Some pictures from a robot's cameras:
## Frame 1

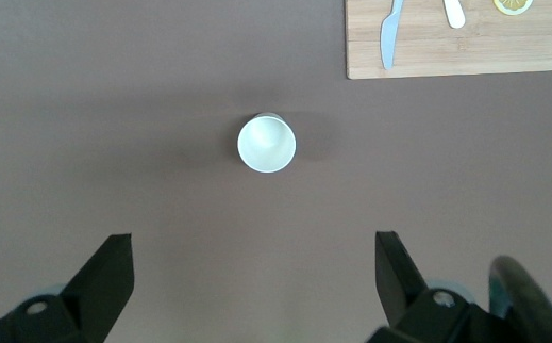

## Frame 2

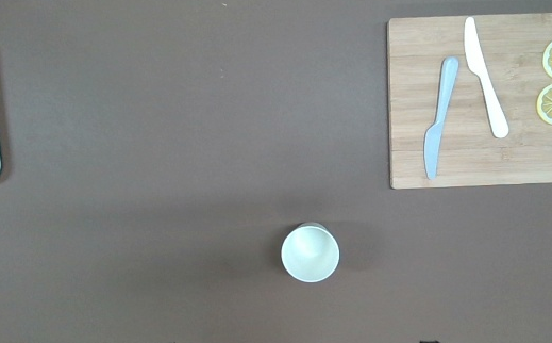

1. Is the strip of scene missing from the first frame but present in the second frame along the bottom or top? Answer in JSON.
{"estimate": "top"}
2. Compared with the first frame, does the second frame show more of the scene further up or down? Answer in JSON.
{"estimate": "up"}
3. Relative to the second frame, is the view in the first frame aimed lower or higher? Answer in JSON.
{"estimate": "lower"}
